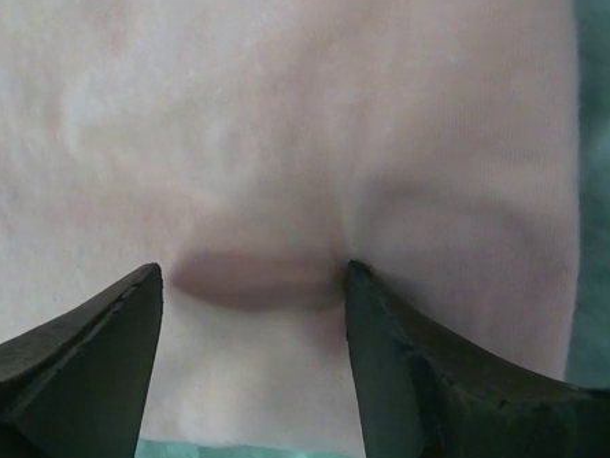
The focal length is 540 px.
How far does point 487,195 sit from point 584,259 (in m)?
0.031

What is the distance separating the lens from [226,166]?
14.1 cm

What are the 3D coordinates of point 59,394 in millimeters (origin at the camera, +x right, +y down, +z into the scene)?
(-37, 25, 79)

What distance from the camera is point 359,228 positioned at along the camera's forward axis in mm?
138

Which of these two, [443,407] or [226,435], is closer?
[443,407]

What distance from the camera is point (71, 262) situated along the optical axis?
167 millimetres

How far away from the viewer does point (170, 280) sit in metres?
0.161

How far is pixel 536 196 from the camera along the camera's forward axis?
119 mm

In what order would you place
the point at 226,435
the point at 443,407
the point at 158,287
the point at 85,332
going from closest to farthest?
the point at 443,407, the point at 85,332, the point at 158,287, the point at 226,435

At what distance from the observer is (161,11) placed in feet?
0.435

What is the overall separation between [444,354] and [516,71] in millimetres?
60

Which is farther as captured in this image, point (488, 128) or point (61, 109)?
point (61, 109)

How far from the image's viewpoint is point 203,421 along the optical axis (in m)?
0.177

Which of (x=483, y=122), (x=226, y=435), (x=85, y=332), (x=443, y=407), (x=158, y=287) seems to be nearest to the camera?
(x=443, y=407)

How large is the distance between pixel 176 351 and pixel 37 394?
102mm

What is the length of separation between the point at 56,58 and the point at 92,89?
1.5 centimetres

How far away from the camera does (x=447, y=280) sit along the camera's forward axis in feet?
0.442

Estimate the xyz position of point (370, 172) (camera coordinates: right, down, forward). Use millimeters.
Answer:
(15, -13, 129)

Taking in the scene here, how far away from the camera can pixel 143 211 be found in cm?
15.6

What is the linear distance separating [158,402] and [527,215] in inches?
5.13

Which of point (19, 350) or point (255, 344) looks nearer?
point (19, 350)

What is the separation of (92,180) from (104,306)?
0.204 ft

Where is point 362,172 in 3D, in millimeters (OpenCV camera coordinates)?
(14, -14, 130)
